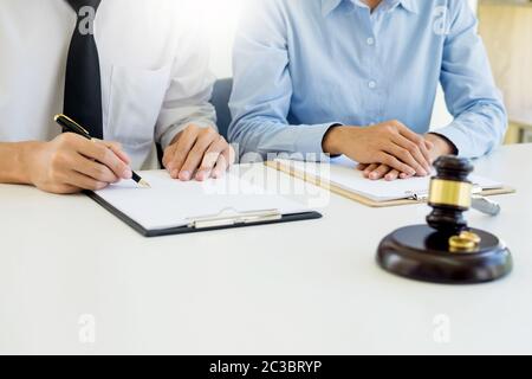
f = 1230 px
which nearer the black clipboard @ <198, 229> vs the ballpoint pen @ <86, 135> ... the black clipboard
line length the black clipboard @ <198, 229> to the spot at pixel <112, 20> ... 0.6 m
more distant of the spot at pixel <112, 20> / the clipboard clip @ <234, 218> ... the spot at pixel <112, 20>
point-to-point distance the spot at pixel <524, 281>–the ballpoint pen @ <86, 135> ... 0.7 m
